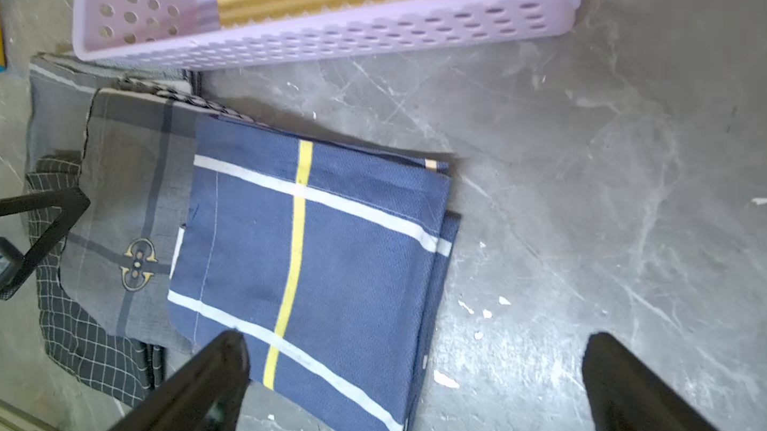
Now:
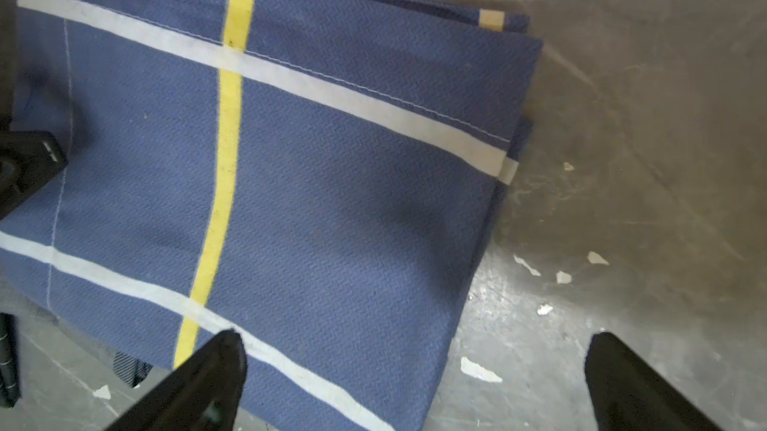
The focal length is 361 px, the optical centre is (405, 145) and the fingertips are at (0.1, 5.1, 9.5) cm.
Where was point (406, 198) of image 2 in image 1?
[393, 265]
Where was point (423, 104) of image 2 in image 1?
[398, 211]
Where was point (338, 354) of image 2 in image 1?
[359, 367]
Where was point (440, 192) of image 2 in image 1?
[409, 261]
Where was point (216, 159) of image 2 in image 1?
[291, 245]
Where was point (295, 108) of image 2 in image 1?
[333, 215]
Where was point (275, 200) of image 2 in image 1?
[323, 269]
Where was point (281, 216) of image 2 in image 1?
[327, 279]
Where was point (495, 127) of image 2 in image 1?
[431, 222]
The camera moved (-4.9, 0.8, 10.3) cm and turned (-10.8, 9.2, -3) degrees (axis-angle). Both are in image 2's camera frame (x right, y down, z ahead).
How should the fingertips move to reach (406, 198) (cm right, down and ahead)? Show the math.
In image 1: (393, 265)
Lens distortion: small
Without the rotation = (393, 265) rotated by (10.8, -9.2, 3) degrees = (331, 192)
Disparity in x = 331 - 406 = -75 px
Pixels from centre = 331 - 405 = -74 px
Depth = (focal length × move right - pixels from centre × move ahead) / disparity = (361 × (-4.9) - (-74) × 10.3) / (-75) = (-1768.9 - (-762.2)) / (-75) = -1006.7 / (-75) = 13.4 cm
Right of the camera = (x - centre x) × depth / focal length = (406 - 405) × 13.4 / 361 = 0.0 cm
Down from the camera = (y - centre y) × depth / focal length = (198 - 145) × 13.4 / 361 = 2.0 cm
From the fingertips = (right, down, depth) - fingertips = (0.0, 2.0, 13.4) - (0.1, 5.1, 9.5) = (-0.1, -3.1, 3.9) cm
If I closed now, would that point be between the fingertips? no
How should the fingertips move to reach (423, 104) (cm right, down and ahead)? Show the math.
In image 1: (398, 211)
Lens distortion: small
Without the rotation = (398, 211) rotated by (10.8, -9.2, 3) degrees = (338, 141)
Disparity in x = 338 - 423 = -85 px
Pixels from centre = 338 - 405 = -67 px
Depth = (focal length × move right - pixels from centre × move ahead) / disparity = (361 × (-4.9) - (-67) × 10.3) / (-85) = (-1768.9 - (-690.1)) / (-85) = -1078.8 / (-85) = 12.7 cm
Right of the camera = (x - centre x) × depth / focal length = (423 - 405) × 12.7 / 361 = 0.6 cm
Down from the camera = (y - centre y) × depth / focal length = (104 - 145) × 12.7 / 361 = -1.4 cm
From the fingertips = (right, down, depth) - fingertips = (0.6, -1.4, 12.7) - (0.1, 5.1, 9.5) = (0.5, -6.5, 3.2) cm
If I closed now, would that point be between the fingertips? no
